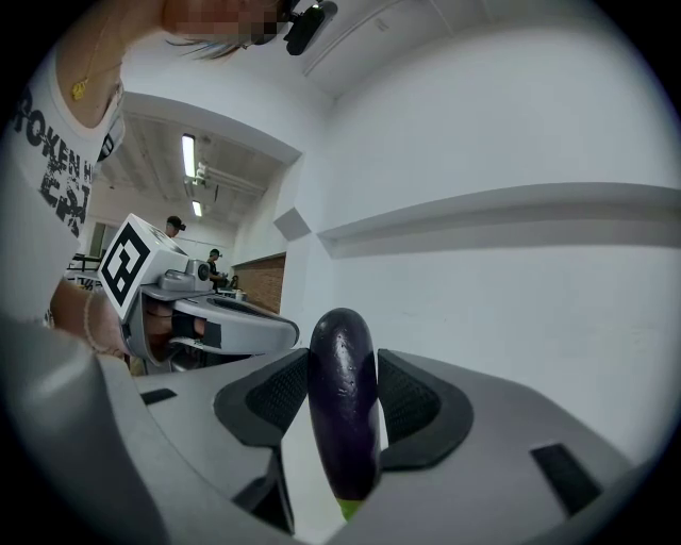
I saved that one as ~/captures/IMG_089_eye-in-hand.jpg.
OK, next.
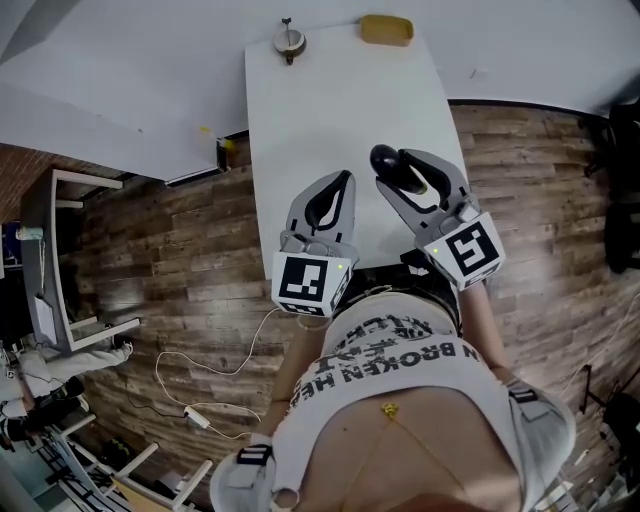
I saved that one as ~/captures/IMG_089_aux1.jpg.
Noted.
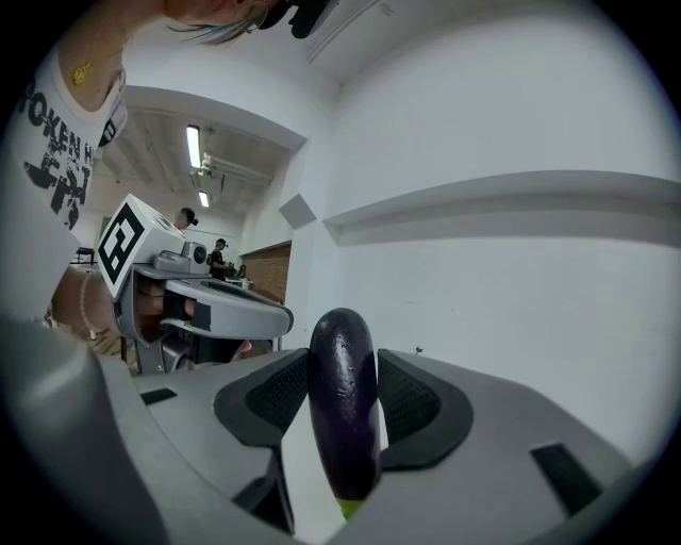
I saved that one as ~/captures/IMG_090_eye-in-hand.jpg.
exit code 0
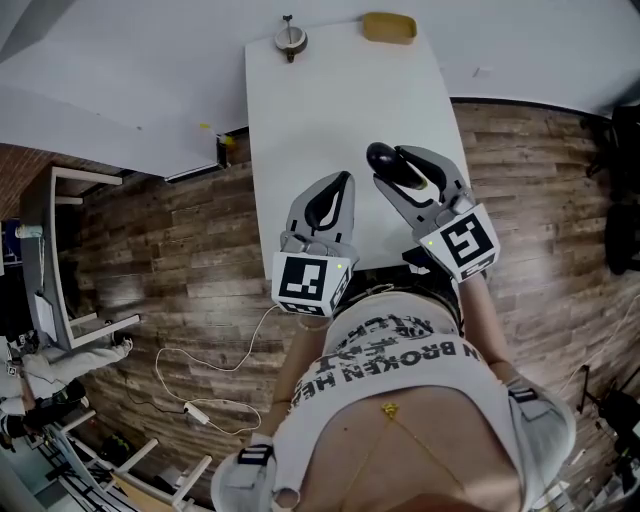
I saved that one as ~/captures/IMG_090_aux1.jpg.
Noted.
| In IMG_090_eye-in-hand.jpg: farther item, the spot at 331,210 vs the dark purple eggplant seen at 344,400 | the spot at 331,210 |
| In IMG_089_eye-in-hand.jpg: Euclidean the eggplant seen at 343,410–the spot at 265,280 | 2716 mm |
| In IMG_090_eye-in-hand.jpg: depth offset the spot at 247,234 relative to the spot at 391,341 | 3709 mm |
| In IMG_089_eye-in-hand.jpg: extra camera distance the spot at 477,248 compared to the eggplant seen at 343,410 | 444 mm |
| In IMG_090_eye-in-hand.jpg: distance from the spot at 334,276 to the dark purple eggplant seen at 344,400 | 1080 mm |
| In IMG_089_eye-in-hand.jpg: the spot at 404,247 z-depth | 777 mm |
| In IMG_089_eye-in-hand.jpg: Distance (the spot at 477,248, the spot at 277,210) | 1425 mm |
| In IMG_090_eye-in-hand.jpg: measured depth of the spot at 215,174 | 2796 mm |
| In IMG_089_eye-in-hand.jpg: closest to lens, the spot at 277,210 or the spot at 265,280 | the spot at 277,210 |
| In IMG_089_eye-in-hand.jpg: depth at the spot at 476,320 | 495 mm |
